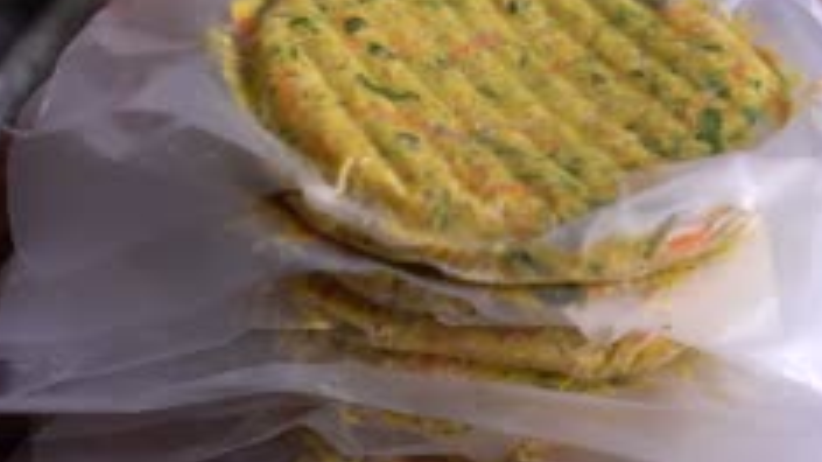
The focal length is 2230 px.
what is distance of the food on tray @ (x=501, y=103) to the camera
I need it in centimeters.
43.3 cm
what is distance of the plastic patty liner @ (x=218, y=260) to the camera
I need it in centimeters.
42.3 cm
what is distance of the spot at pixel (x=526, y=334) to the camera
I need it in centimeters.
41.1 cm
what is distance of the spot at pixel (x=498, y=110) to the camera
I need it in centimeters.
43.1 cm
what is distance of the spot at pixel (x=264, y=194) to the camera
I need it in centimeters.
42.3 cm
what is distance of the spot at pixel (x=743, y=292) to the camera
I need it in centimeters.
41.5 cm
